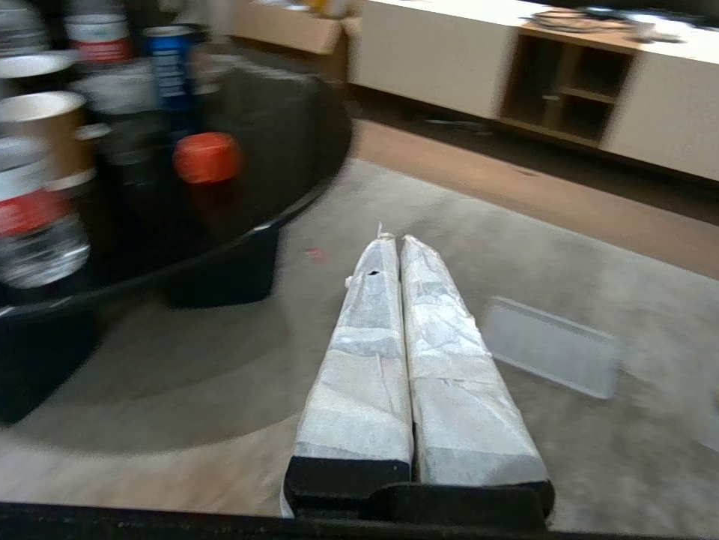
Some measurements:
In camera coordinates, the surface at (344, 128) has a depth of 31 in.
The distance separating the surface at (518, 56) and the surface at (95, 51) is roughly 51 in.
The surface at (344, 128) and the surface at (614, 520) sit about 30 in from each other.
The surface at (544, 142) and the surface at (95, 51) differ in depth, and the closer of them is the surface at (95, 51).
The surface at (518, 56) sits 63 in from the camera.
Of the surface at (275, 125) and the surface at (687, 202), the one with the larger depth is the surface at (687, 202).
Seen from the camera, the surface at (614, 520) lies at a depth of 30 in.
